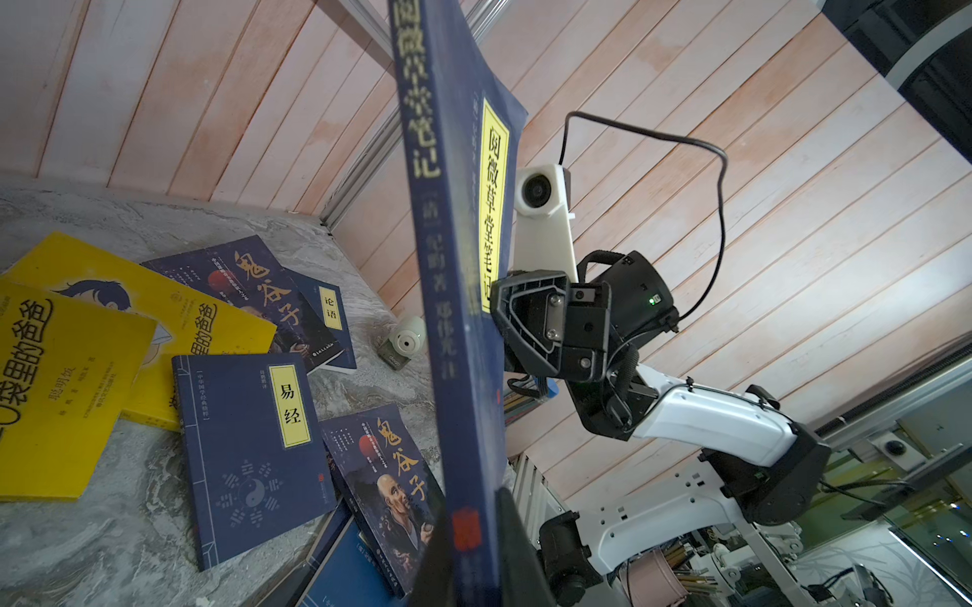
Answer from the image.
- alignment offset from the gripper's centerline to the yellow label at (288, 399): left by 22.2cm and down by 18.1cm
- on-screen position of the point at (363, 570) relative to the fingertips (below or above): below
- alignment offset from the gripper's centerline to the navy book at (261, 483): left by 21.5cm and down by 20.9cm
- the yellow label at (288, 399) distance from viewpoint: 40.2cm
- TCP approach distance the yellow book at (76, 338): 17.7cm
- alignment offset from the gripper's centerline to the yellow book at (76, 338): left by 32.9cm and down by 5.6cm
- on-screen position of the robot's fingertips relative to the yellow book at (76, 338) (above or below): below
